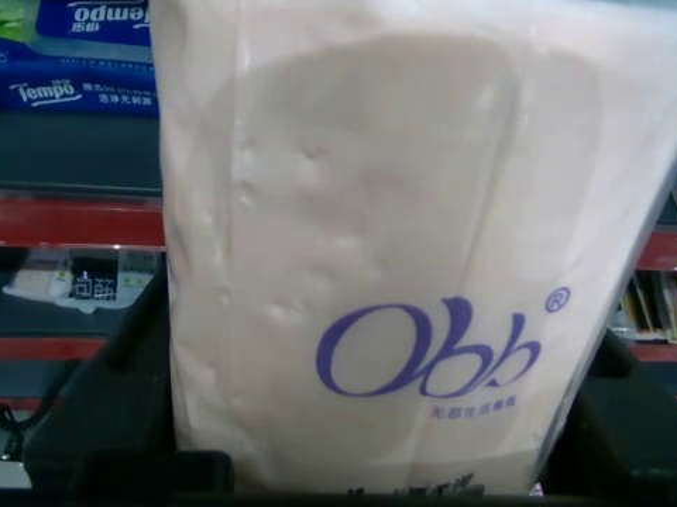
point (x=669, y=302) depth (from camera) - 84.7 cm
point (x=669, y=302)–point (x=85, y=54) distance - 96.5 cm
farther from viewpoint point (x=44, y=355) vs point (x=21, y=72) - Point (x=44, y=355)
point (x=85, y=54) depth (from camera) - 29.0 cm
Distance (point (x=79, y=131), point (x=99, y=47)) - 6.0 cm
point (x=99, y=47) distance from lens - 29.3 cm
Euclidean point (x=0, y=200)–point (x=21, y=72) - 8.5 cm
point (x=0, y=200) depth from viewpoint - 28.5 cm
